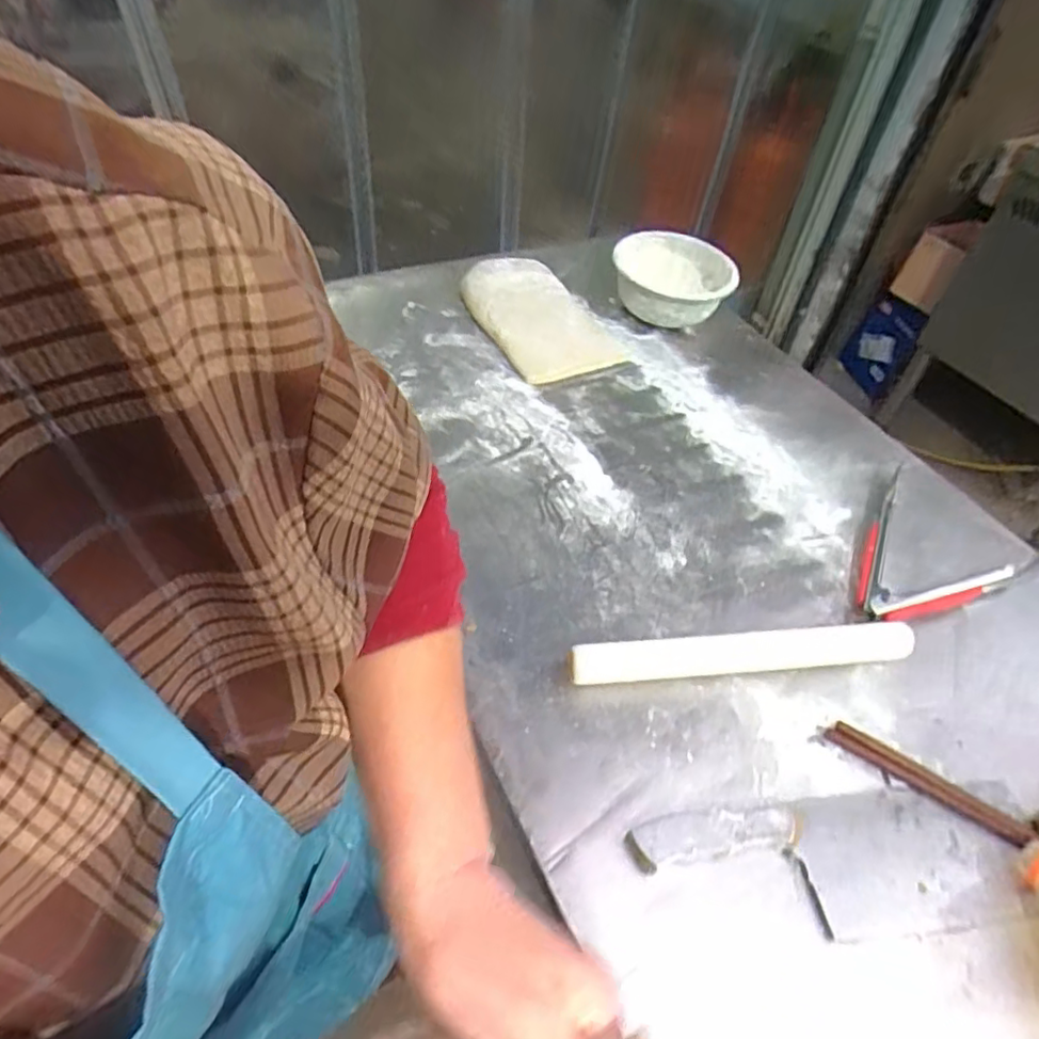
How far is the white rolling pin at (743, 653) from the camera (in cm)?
54.3
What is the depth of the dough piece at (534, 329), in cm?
86.5
